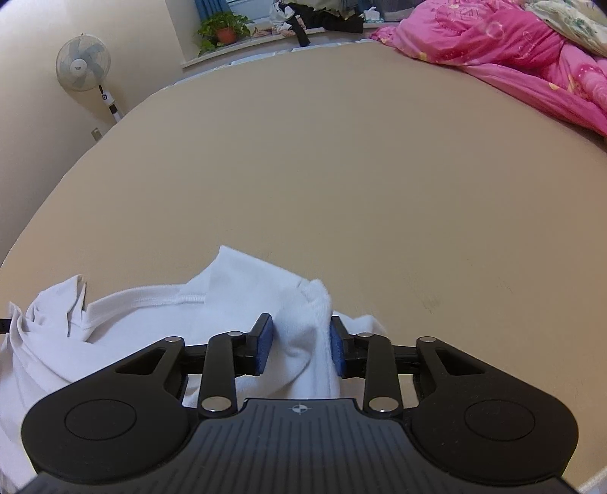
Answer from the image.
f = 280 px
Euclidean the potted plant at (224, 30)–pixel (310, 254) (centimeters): 241
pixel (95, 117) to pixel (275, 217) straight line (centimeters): 239
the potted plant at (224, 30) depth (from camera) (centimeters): 172
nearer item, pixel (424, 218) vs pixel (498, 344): pixel (498, 344)
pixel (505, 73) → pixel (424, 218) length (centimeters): 66
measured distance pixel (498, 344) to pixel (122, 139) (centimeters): 105
